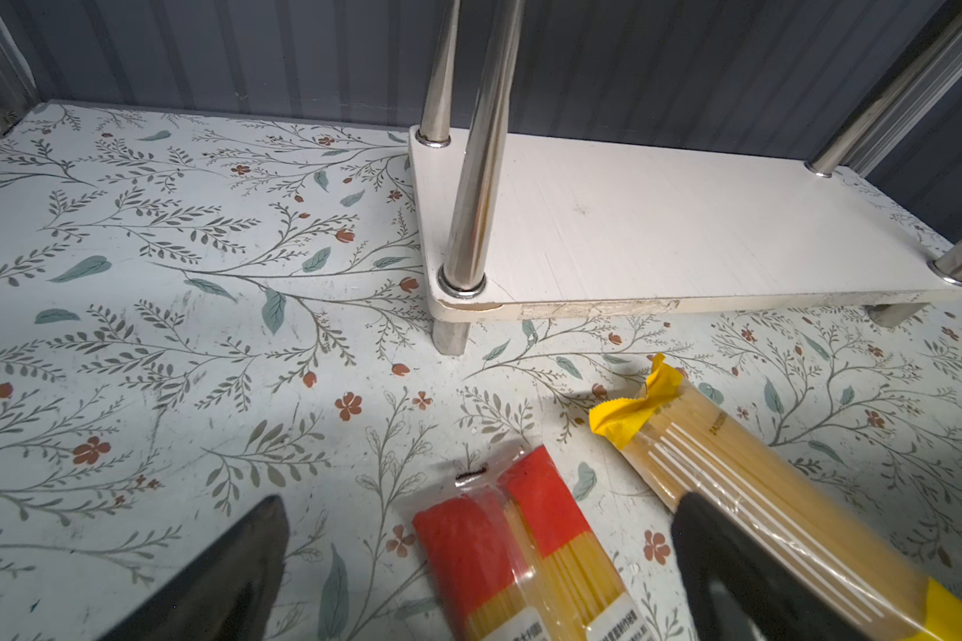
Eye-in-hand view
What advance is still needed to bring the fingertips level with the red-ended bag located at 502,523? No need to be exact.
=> Still 0.06 metres.
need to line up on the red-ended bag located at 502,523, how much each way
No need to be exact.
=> Adjust 0.01 metres right and 0.09 metres down.
